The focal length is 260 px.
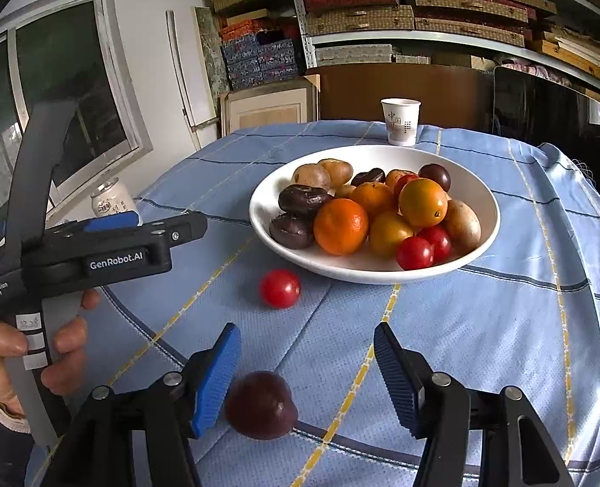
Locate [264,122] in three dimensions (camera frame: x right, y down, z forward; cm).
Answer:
(-20.3, -69.2, 138.2)

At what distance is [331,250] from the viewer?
211 millimetres

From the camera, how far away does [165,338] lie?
0.19 meters

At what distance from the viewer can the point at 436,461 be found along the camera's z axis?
3.7 centimetres

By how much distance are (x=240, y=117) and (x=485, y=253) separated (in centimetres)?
154.6

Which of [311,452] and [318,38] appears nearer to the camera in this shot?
[311,452]

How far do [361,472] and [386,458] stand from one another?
0.052 feet

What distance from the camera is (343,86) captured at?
3.793ft

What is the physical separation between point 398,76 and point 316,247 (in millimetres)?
1197

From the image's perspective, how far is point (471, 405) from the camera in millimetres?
56

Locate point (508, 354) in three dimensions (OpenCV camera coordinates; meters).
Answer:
(0.146, 0.075, 0.129)

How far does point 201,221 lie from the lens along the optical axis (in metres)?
0.18

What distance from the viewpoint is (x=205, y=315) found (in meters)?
0.21

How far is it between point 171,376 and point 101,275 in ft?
0.20

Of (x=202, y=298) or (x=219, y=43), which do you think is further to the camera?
(x=219, y=43)

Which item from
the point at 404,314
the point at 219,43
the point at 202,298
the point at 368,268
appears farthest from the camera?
the point at 219,43

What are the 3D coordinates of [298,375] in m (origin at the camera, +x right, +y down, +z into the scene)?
(-0.002, 0.085, 0.155)

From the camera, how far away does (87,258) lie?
9.2 cm

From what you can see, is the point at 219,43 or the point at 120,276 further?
the point at 219,43

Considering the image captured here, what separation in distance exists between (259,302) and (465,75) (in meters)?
1.29

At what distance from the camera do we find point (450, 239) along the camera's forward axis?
0.18 m

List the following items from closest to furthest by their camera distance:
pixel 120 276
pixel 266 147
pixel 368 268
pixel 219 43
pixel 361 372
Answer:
pixel 120 276 → pixel 361 372 → pixel 368 268 → pixel 266 147 → pixel 219 43

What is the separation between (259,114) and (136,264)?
148.4 centimetres
